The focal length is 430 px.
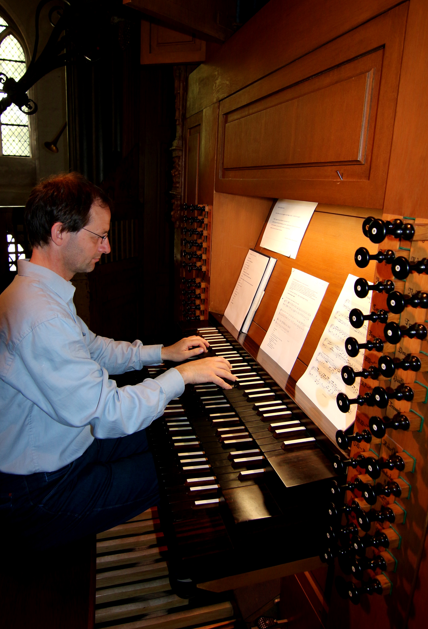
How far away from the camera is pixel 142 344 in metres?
2.23

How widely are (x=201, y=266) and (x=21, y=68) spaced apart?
5352 mm

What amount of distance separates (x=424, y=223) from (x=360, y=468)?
62cm

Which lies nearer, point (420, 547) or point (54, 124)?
point (420, 547)

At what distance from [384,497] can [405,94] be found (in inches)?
38.5

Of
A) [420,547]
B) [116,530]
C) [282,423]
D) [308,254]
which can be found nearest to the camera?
[420,547]

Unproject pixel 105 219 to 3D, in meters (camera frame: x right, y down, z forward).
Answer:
(-0.44, -0.39, 1.75)

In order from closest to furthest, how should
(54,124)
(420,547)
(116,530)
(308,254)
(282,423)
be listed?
(420,547)
(282,423)
(308,254)
(116,530)
(54,124)

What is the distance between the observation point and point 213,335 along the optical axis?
2.28 metres

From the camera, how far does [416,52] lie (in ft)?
3.08

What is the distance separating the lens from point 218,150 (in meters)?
2.46

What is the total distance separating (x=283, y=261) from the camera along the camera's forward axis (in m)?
2.05

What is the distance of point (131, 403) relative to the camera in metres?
1.48

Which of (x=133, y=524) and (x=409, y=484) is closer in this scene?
(x=409, y=484)

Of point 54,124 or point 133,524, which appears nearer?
point 133,524

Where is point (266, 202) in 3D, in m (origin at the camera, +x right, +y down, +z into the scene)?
(0.30, -0.64, 2.43)

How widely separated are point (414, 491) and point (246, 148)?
1.63 meters

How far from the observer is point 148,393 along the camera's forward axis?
1.53 metres

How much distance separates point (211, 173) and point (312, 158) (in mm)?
1252

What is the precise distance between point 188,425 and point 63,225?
2.99 ft

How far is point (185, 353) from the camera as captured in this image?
6.60 feet

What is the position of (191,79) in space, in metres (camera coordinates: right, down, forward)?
(-0.15, -1.64, 2.98)

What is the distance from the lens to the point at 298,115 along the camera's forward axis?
1521 mm
